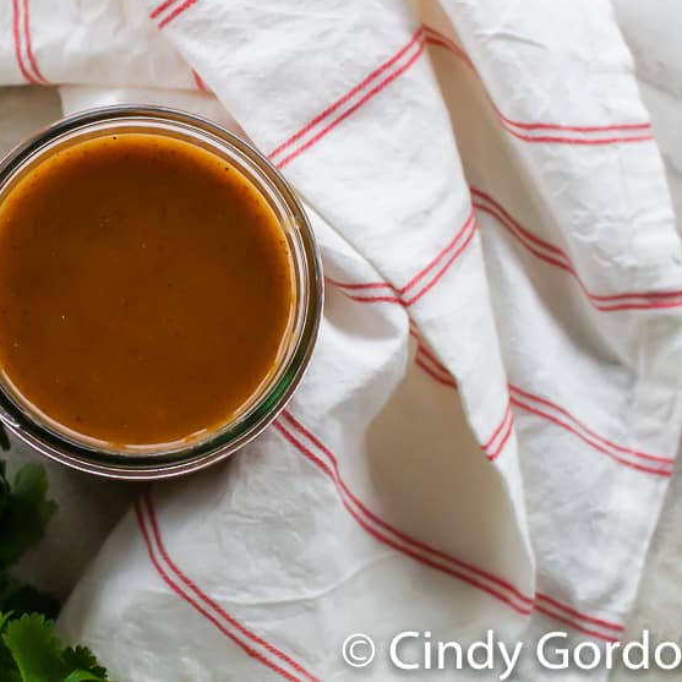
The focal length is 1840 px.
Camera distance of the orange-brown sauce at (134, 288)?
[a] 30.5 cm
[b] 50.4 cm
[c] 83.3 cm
[b] 50.4 cm
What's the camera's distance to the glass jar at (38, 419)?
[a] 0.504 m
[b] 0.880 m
[a] 0.504 m
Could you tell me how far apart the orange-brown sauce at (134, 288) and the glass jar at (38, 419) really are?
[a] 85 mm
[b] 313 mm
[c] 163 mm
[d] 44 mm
[d] 44 mm
